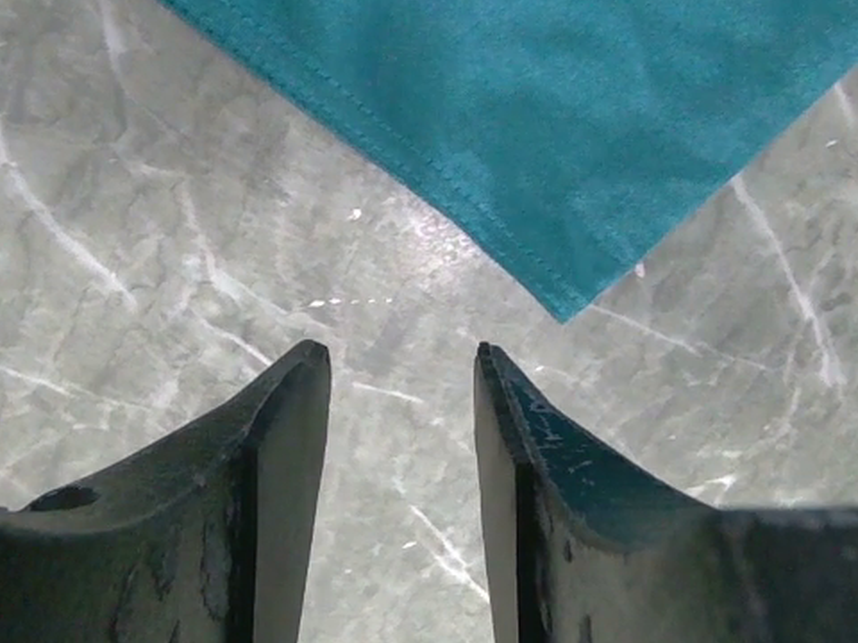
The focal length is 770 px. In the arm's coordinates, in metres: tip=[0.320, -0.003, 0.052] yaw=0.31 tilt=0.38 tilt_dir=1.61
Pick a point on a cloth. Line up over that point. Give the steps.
Cloth: pixel (556, 9)
Spot straight below the gripper: (386, 246)
Gap right in the picture: about 0.037 m
Gap up in the picture: about 0.055 m
Picture right, in the arm's axes = (cos(yaw), sin(yaw)) = (cos(0.31), sin(0.31)) = (0.952, 0.305)
Picture up, in the arm's axes = (-sin(yaw), cos(yaw)) = (-0.305, 0.952)
Move = gap right * picture right + gap up * picture up = 0.037 * (0.952, 0.305) + 0.055 * (-0.305, 0.952) = (0.018, 0.064) m
New position = tip + move = (0.320, -0.003) + (0.018, 0.064) = (0.338, 0.061) m
Length of the move = sqrt(0.018^2 + 0.064^2) = 0.066 m
Lined up to begin with (within 0.02 m)? 0.066 >= 0.02, so no
